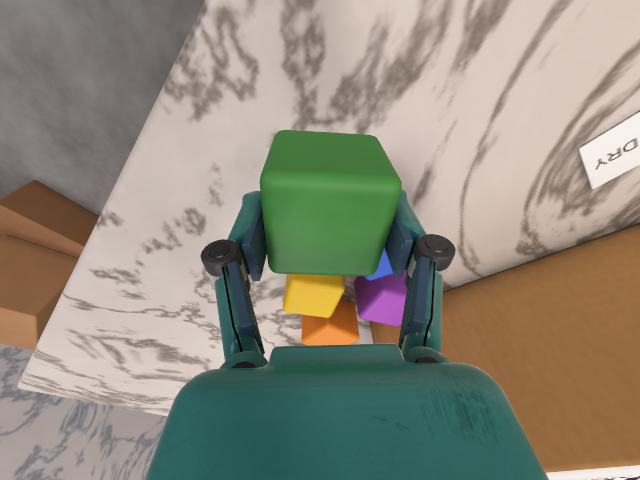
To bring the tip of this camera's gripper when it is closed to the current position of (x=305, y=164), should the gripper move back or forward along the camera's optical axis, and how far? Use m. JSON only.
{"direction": "back", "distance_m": 0.032}

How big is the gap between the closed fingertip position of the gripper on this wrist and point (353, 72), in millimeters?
126

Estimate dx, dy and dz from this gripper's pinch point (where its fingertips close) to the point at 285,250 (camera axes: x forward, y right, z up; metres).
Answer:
(-0.015, -0.019, -0.016)

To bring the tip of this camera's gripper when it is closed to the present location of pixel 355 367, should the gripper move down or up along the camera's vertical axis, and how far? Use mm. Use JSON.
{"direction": "down", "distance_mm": 40}

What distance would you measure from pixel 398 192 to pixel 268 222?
0.057 metres

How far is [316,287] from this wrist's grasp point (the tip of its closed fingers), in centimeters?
13.8

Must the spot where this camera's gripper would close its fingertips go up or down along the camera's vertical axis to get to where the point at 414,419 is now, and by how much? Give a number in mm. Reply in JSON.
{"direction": "down", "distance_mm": 45}

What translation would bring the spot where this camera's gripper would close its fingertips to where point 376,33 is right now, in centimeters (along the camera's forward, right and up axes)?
(3.6, 3.6, 13.1)

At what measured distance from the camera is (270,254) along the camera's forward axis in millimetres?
124

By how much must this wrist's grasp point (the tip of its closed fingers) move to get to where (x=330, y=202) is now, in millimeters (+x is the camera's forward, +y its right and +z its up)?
(-33, 2, 4)

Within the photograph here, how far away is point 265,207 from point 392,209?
0.178ft

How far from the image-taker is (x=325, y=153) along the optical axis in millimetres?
115

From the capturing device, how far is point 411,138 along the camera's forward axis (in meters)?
0.219

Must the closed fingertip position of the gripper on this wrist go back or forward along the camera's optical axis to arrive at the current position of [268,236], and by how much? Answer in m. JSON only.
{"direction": "back", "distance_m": 0.020}

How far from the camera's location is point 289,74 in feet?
0.611

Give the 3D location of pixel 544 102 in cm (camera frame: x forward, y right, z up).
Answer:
(20.1, 18.1, 11.1)

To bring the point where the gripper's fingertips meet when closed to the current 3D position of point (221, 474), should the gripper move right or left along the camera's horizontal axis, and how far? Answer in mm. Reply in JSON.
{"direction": "left", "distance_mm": 19}

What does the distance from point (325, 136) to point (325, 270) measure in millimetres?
71

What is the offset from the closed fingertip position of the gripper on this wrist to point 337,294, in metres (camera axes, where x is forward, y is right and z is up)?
(0.131, 0.016, -0.070)

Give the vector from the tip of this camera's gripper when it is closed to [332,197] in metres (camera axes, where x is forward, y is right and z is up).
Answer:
(-0.034, 0.002, 0.006)
